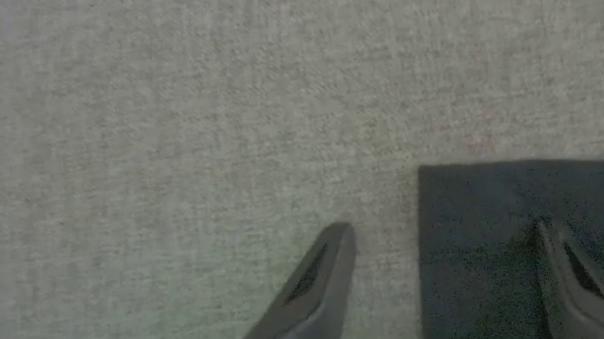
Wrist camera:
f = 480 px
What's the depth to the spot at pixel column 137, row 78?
0.150 m, roughly.
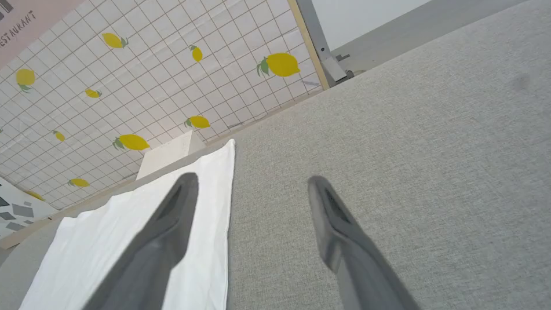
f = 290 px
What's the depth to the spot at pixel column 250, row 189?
0.316 m, roughly.
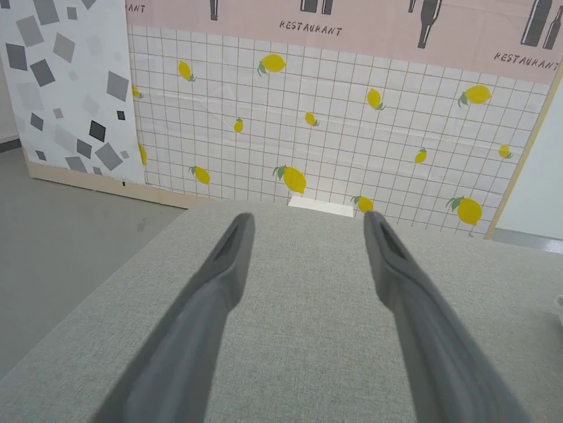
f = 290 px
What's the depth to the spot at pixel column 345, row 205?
1.011 m, roughly.
